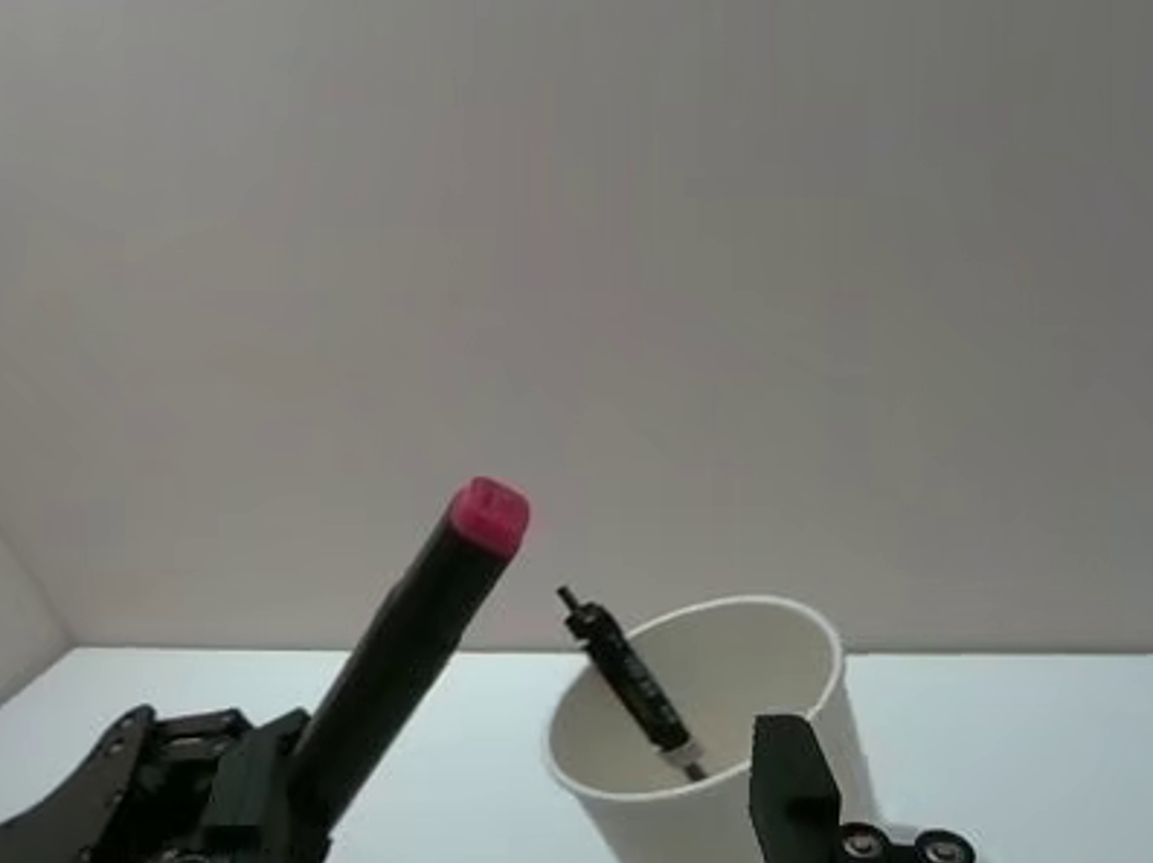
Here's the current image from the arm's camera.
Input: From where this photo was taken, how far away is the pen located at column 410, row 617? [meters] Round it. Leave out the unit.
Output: 0.19
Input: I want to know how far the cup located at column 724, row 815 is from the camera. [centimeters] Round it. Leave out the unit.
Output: 28
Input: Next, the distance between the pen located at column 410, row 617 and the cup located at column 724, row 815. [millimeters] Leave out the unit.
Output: 128
